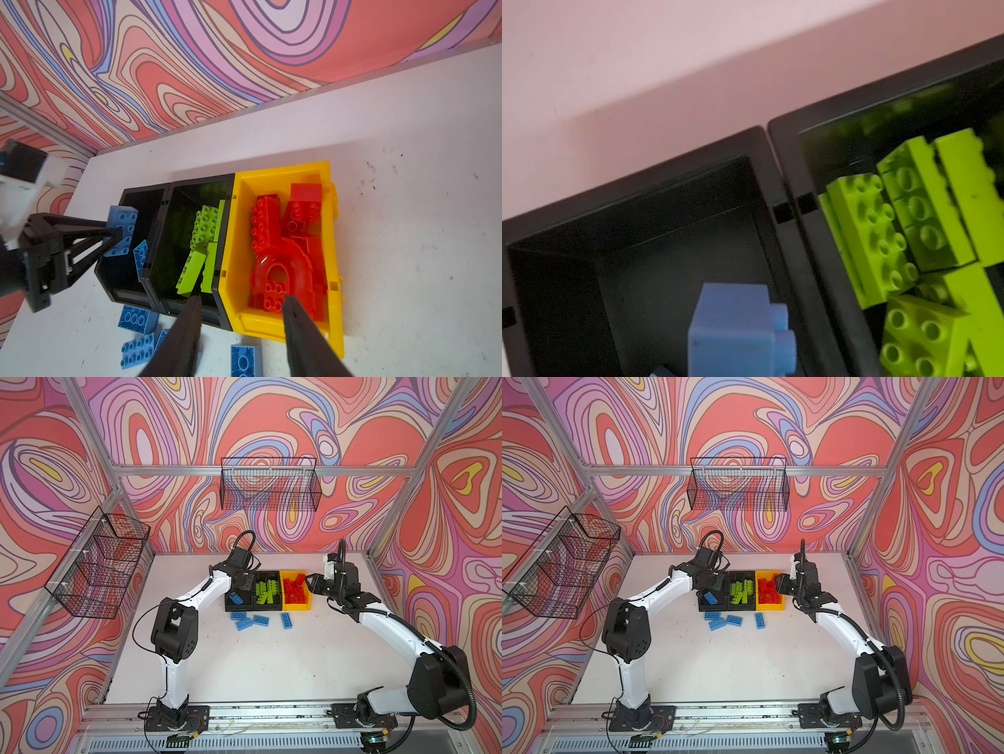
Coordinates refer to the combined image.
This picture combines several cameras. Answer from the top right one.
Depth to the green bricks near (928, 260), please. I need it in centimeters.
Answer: 19.5 cm.
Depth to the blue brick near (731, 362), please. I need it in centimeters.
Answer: 8.1 cm.
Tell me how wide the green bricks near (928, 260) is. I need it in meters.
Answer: Probably around 0.029 m.
